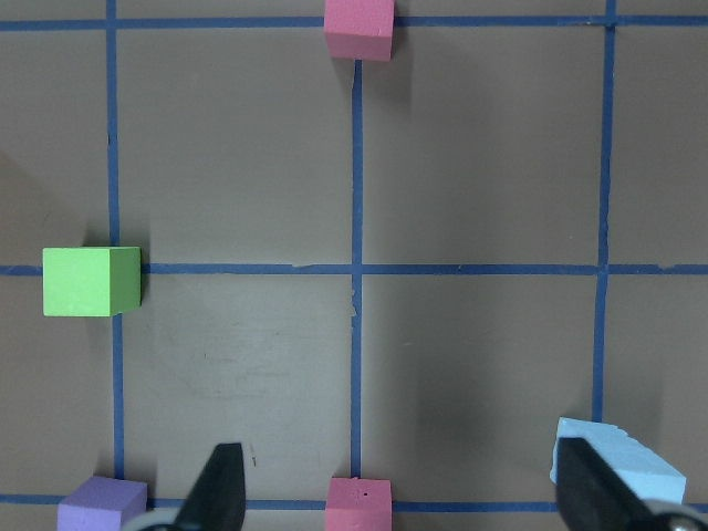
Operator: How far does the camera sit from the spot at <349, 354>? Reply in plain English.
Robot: The depth of the spot at <349, 354> is 507 mm.
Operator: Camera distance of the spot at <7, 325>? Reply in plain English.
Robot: The image puts the spot at <7, 325> at a depth of 513 mm.
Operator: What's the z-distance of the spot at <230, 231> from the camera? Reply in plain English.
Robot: The estimated depth of the spot at <230, 231> from the camera is 505 mm.
